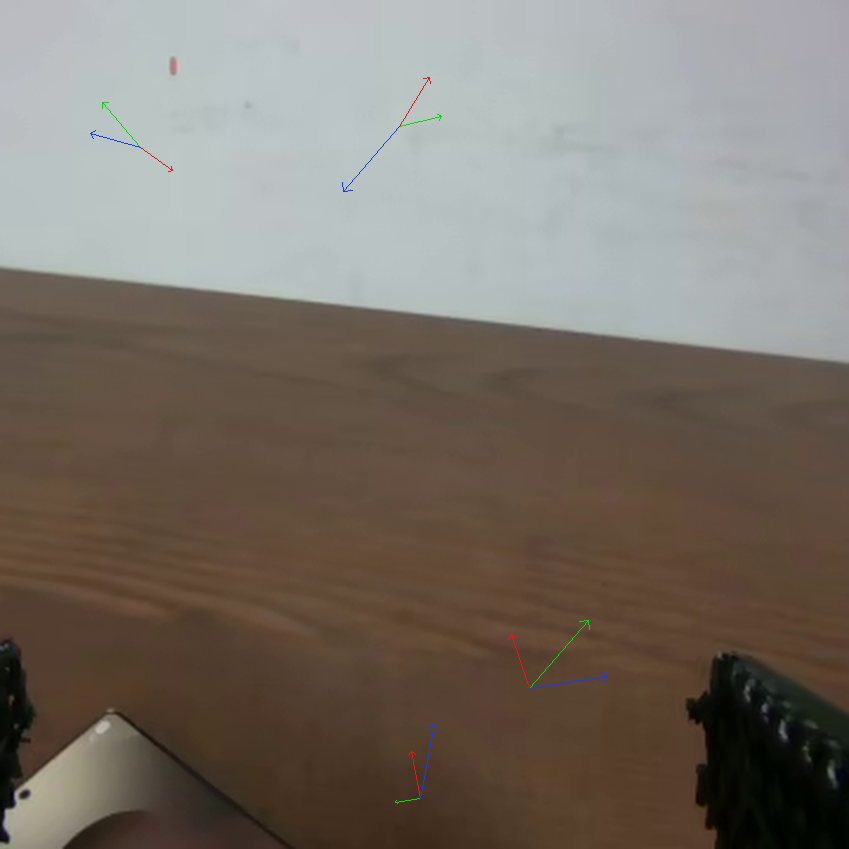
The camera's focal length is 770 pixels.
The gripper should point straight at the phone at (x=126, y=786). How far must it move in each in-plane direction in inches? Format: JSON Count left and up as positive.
{"left_in": 3.2, "up_in": -5.5}
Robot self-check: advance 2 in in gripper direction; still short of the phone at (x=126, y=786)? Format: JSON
{"value": true}
